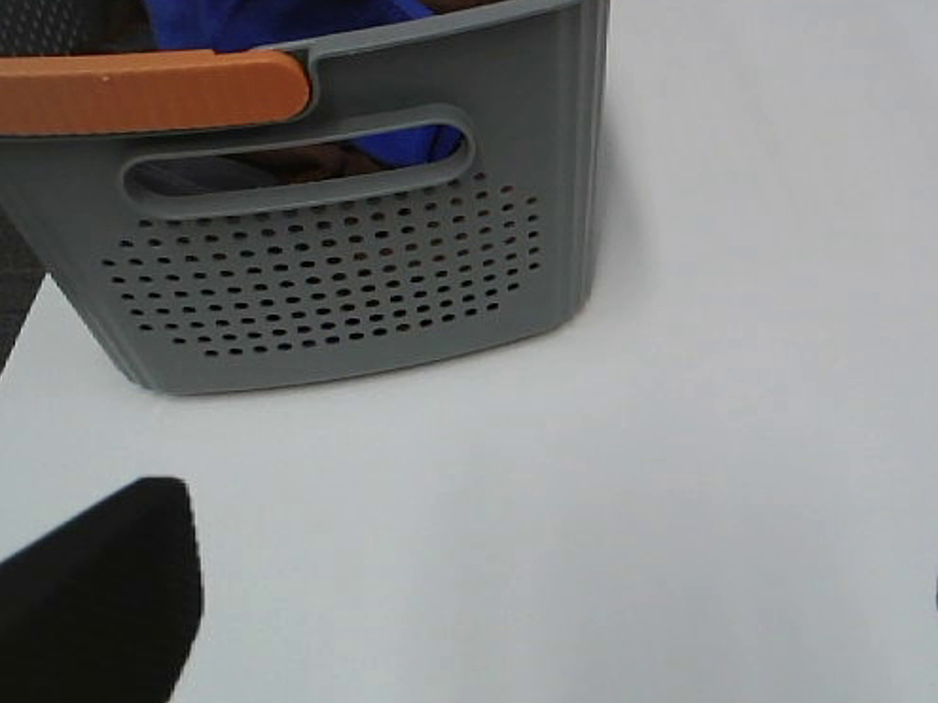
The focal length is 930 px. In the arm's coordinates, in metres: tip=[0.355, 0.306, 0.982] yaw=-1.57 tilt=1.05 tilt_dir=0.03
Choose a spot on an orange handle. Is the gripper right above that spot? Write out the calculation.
Orange handle: pixel (141, 88)
Where the gripper would land: below the picture
Offset right in the picture ≈ -0.133 m
Offset up in the picture ≈ 0.180 m
Picture right, in the arm's axes = (cos(yaw), sin(yaw)) = (cos(-1.57), sin(-1.57)) = (0.001, -1.000)
Picture up, in the arm's axes = (-sin(yaw), cos(yaw)) = (1.000, 0.001)
Move = offset right · picture right + offset up · picture up = -0.133 · (0.001, -1.000) + 0.180 · (1.000, 0.001) = (0.180, 0.133) m
Goal = tip + move = (0.355, 0.306) + (0.180, 0.133) = (0.535, 0.439) m
Length of the move = √(0.180² + 0.133²) = 0.224 m
Lined up (within 0.02 m)? 0.224 ≥ 0.02, so no
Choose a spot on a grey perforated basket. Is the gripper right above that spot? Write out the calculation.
Grey perforated basket: pixel (349, 262)
Where the gripper would land: below the picture
Offset right in the picture ≈ -0.093 m
Offset up in the picture ≈ 0.197 m
Picture right, in the arm's axes = (cos(yaw), sin(yaw)) = (cos(-1.57), sin(-1.57)) = (0.001, -1.000)
Picture up, in the arm's axes = (-sin(yaw), cos(yaw)) = (1.000, 0.001)
Move = offset right · picture right + offset up · picture up = -0.093 · (0.001, -1.000) + 0.197 · (1.000, 0.001) = (0.197, 0.093) m
Goal = tip + move = (0.355, 0.306) + (0.197, 0.093) = (0.552, 0.399) m
Length of the move = √(0.197² + 0.093²) = 0.218 m
Lined up (within 0.02 m)? 0.218 ≥ 0.02, so no
